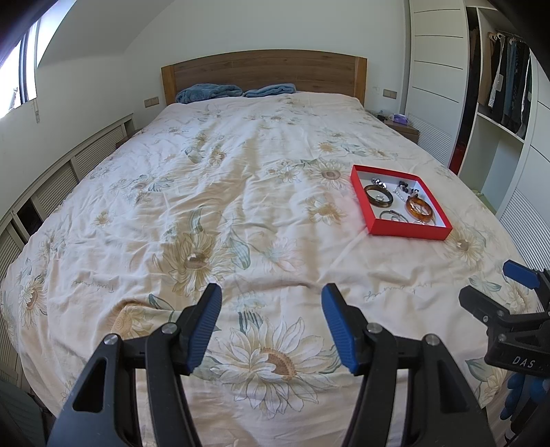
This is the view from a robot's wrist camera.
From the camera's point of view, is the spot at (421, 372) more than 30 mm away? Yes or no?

yes

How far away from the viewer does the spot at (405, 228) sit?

About 33.9 cm from the camera.

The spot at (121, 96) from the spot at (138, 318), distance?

My estimate is 223.6 cm.

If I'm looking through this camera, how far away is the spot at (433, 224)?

Its depth is about 38.4 cm.

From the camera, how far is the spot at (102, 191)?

Estimated at 53.4 cm.

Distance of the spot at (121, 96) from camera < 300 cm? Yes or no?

yes

